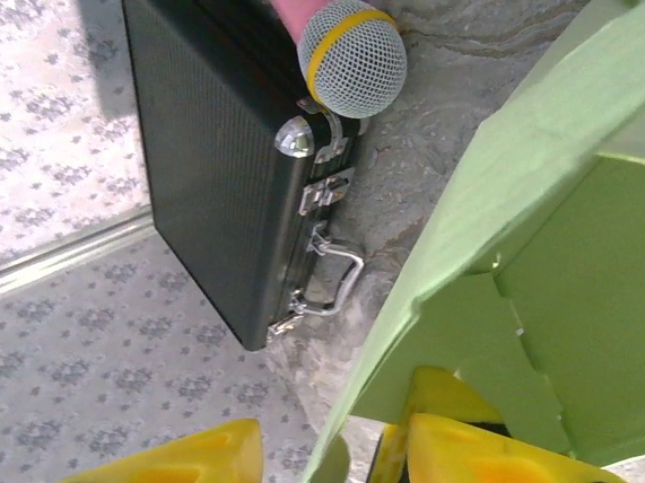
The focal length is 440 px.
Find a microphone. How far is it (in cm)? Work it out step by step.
Pixel: (350, 50)
Opposite edges: (300, 67), (396, 26)
Span in the image = sqrt((396 - 300)^2 + (67 - 26)^2) = 104 px
Actual span ≈ 4.9 cm
Depth = focal length * actual span / span in the image = 440 * 4.9 / 104 = 20.7 cm
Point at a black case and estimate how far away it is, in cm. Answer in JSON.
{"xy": [243, 198], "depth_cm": 30.0}
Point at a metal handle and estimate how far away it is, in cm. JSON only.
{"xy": [323, 245], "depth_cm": 32.0}
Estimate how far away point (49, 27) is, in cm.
45.3
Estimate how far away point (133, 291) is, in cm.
71.3
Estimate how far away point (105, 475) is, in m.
0.068
